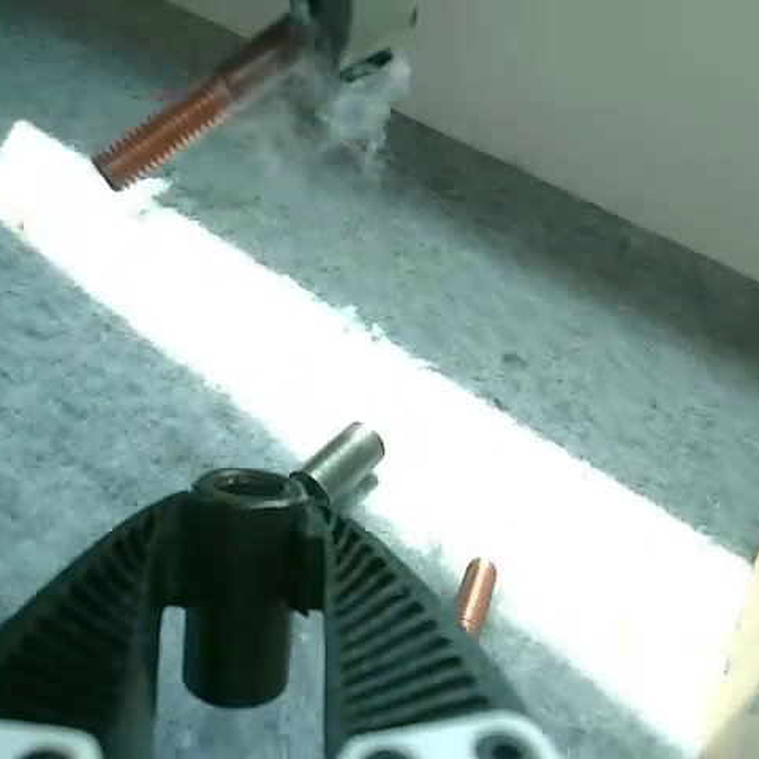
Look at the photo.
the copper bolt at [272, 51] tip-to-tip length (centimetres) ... 5
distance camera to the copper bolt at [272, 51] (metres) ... 0.14
